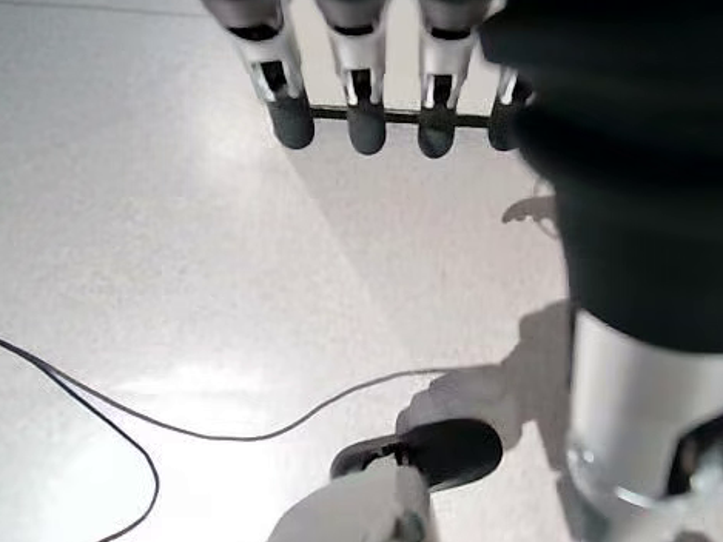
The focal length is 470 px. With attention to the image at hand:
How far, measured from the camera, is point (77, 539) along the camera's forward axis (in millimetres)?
488

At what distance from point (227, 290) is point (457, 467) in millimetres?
337

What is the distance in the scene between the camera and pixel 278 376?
547 millimetres

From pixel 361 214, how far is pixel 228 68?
0.29m

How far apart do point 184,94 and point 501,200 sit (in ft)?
1.49

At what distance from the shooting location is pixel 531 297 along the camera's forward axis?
58.6cm

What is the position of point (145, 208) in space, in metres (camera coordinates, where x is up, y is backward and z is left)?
(0.075, -0.626, 0.264)

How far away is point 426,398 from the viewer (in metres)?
0.54

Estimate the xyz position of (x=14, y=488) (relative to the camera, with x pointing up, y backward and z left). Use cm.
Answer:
(-22.5, -50.7, 35.2)

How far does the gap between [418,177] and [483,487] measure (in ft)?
1.32

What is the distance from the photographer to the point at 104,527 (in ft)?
1.61

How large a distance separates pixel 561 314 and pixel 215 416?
1.407 feet

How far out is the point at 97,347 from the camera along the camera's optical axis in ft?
1.83

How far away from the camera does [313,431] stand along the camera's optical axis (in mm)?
524

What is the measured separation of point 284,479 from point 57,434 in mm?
242

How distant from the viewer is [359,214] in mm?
632

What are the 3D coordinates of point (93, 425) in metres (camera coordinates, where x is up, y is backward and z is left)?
(-0.167, -0.527, 0.284)

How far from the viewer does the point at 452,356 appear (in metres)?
0.56
